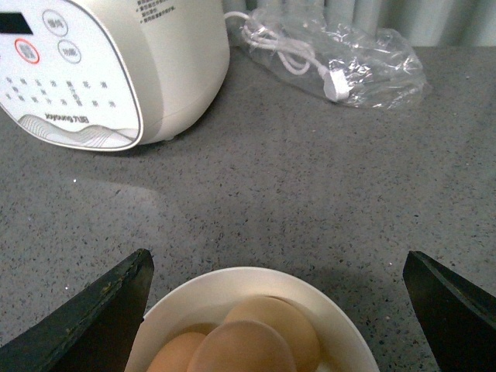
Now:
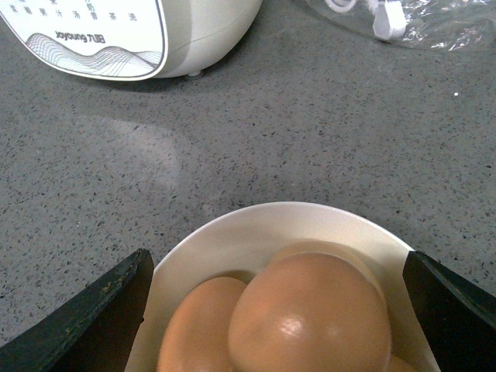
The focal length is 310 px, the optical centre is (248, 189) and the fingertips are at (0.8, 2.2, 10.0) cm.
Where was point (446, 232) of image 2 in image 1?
[379, 276]
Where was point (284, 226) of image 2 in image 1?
[240, 286]
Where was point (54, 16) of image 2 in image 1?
[44, 103]
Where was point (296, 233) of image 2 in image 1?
[249, 292]
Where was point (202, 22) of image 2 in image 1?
[172, 101]
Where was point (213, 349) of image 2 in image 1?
out of view
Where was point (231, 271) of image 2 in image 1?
[197, 325]
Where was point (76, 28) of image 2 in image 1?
[63, 111]
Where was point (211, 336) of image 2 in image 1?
out of view
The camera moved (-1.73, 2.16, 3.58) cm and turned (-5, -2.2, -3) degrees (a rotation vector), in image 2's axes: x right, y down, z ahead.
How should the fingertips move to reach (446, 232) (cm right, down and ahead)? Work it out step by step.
Match in image 1: (379, 276)
Lens distortion: small
With the camera's turn undone = (379, 276) rotated by (5, 2.2, 3) degrees = (386, 256)
Parallax in x = 386 - 446 = -60 px
Pixels from centre = 386 - 248 = 138 px
Depth = (focal length · move right - pixels from centre · move ahead) / parallax = (310 · (-1.73) - 138 · 3.58) / (-60) = (-536.3 - 494.04) / (-60) = -1030.34 / (-60) = 17.2 cm
Right of the camera = (x - centre x) · depth / focal length = (446 - 248) · 17.2 / 310 = 11.0 cm
Down from the camera = (y - centre y) · depth / focal length = (232 - 189) · 17.2 / 310 = 2.4 cm
Offset = (right, down, depth) - fingertips = (11.0, 2.4, 17.2) - (0.8, 2.2, 10.0) = (10.2, 0.2, 7.2) cm
Would the fingertips close on that exact spot? no
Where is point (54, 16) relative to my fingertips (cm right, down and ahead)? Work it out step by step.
Match in image 1: (44, 103)
Lens distortion: small
With the camera's turn undone = (44, 103) rotated by (5, 2.2, 3) degrees = (60, 65)
Parallax in y = 65 - 16 = 49 px
Pixels from centre = 65 - 189 = -124 px
Depth = (focal length · move down - pixels from centre · move ahead) / parallax = (310 · 2.16 - (-124) · 3.58) / 49 = (669.6 - (-443.92)) / 49 = 1113.52 / 49 = 22.7 cm
Right of the camera ≈ -14.4 cm
Down from the camera ≈ -12.9 cm
Offset = (right, down, depth) - fingertips = (-14.4, -12.9, 22.7) - (0.8, 2.2, 10.0) = (-15.2, -15.1, 12.7) cm
Would the fingertips close on that exact spot? no
